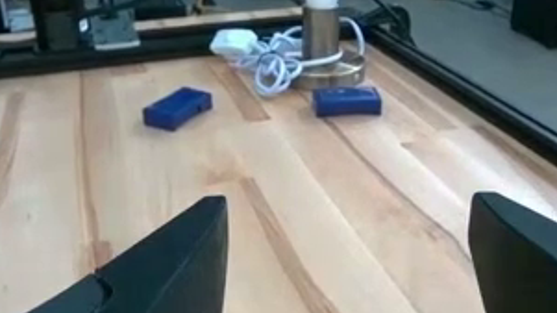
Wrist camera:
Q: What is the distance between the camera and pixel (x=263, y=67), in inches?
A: 25.1
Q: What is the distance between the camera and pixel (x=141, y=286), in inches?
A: 2.9
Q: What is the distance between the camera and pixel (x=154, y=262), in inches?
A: 3.2
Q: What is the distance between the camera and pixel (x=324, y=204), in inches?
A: 17.0
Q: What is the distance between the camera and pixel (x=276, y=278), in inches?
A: 14.2
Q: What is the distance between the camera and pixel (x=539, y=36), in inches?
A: 129.0
